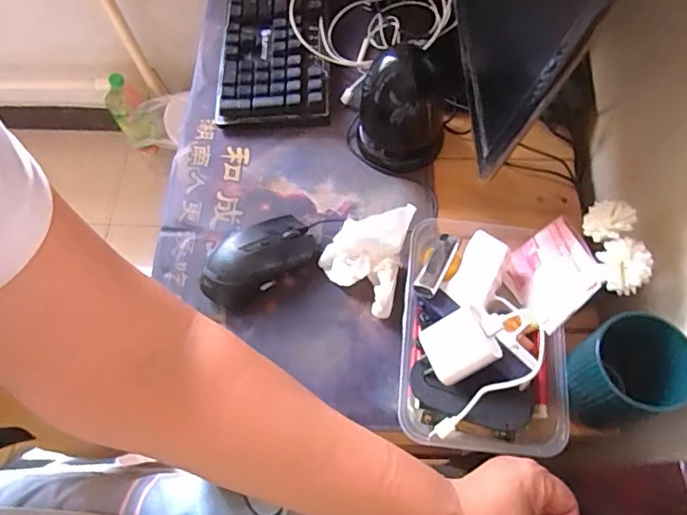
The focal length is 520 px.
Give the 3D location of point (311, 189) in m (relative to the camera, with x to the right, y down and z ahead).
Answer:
(-0.034, -0.074, 0.572)

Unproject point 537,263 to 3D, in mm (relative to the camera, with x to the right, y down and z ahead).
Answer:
(183, 5, 483)

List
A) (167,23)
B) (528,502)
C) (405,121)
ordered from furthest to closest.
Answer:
(167,23)
(405,121)
(528,502)

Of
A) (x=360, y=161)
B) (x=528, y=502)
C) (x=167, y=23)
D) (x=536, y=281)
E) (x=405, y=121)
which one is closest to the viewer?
(x=528, y=502)

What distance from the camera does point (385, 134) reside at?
0.548 meters

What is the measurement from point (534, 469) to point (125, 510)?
480 millimetres

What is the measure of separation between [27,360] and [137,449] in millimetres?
84

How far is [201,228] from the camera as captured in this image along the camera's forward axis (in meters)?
0.558

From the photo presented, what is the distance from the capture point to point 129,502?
62.2 centimetres

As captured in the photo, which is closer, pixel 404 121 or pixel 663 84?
pixel 404 121

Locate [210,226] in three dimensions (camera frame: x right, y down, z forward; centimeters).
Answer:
(-14.0, -3.3, 56.0)

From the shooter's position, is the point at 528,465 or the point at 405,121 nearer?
the point at 528,465

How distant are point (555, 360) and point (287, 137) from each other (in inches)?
14.47

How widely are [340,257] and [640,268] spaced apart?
0.267 metres

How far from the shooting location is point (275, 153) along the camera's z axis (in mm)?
593

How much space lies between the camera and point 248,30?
25.17 inches

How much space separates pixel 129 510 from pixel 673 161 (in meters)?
0.739

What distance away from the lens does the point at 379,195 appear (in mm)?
566

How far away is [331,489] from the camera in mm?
317

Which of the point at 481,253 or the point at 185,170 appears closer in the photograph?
the point at 481,253

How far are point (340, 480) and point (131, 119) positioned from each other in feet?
3.386

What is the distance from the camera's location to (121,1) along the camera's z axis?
1040mm

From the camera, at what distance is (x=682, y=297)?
16.32 inches
